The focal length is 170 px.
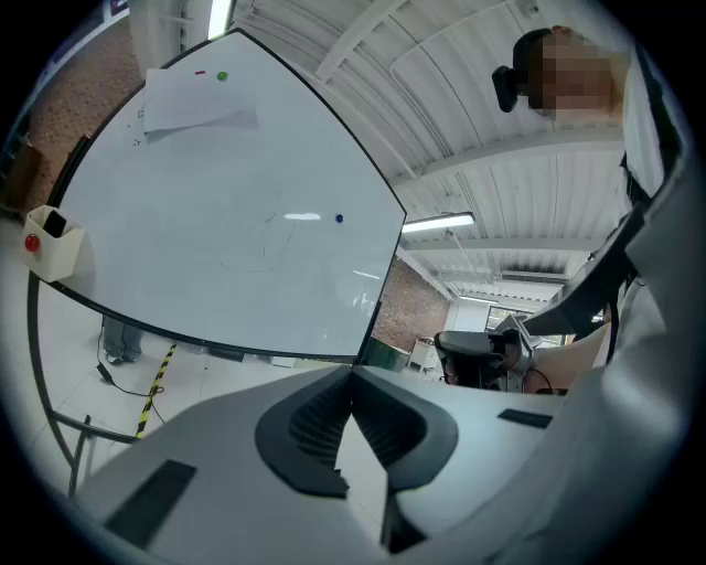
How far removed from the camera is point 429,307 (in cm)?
483.5

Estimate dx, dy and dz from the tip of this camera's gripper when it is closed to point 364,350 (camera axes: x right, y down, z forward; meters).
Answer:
(0.058, 0.331, 0.761)

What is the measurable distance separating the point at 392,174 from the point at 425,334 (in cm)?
469.1

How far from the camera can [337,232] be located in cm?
61.1

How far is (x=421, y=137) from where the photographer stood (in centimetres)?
138.4

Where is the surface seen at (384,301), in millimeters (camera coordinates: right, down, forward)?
(665, 444, 3422)

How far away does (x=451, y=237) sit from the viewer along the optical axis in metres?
3.054

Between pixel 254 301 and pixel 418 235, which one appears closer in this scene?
pixel 254 301

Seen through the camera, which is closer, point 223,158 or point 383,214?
point 223,158

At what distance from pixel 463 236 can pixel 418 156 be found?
1888mm

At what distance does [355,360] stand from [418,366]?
176.00 inches

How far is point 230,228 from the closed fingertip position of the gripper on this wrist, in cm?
43.9

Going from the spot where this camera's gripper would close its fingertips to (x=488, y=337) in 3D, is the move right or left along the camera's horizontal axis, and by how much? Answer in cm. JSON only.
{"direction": "right", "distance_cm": 20.5}

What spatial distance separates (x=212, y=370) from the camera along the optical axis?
4.417 feet

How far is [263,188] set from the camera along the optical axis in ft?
1.278

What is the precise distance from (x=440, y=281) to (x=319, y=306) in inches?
190.19

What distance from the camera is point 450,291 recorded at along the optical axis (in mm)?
4707

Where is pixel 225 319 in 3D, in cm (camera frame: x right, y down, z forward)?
(-33.9, 10.4, 37.5)

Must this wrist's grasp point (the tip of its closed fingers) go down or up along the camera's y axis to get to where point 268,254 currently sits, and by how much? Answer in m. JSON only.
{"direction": "up", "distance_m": 0.128}

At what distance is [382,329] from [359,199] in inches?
126.94

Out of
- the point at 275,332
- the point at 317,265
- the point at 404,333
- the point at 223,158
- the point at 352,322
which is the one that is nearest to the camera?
the point at 223,158

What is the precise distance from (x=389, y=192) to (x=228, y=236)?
2.570 ft

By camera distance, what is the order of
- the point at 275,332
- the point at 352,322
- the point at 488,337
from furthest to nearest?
the point at 352,322, the point at 275,332, the point at 488,337

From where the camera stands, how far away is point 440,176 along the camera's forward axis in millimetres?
1595

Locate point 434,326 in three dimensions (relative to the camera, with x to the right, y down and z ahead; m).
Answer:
(2.767, 1.549, 5.217)

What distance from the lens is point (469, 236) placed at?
8.913ft

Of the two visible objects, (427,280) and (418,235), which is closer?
(418,235)
